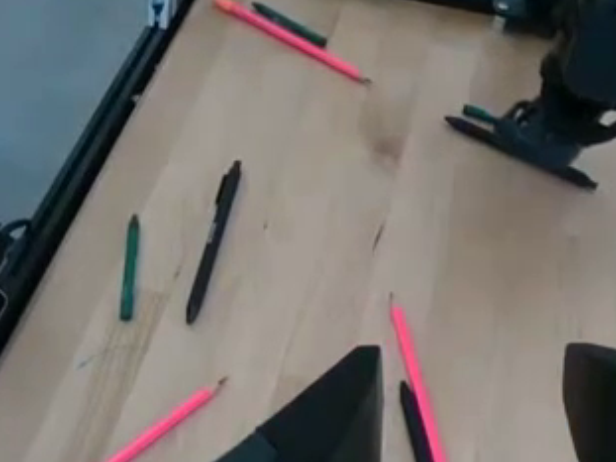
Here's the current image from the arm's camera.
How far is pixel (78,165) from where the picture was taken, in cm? The depth is 56.4 cm.
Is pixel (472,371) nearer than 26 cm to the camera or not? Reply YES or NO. NO
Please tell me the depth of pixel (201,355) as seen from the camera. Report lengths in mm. Depth: 467 mm.
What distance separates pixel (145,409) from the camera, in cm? 44.9 cm or so.
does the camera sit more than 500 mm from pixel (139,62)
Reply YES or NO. YES
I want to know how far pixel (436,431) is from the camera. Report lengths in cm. 42.2 cm or so.
